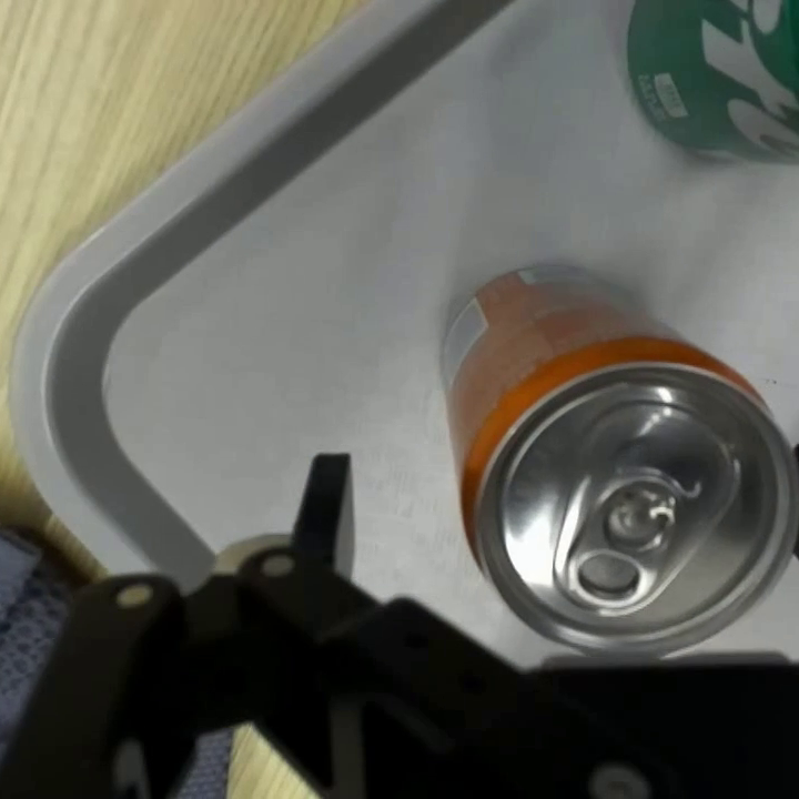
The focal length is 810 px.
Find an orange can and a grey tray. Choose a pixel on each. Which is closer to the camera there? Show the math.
Orange can: at (625, 464), depth: about 13.6 cm
Grey tray: at (417, 170), depth: about 21.8 cm
Compare the depths: 13.6 < 21.8
Answer: orange can
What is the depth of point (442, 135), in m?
0.216
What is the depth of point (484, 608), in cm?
25.5
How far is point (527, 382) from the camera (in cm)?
14.0
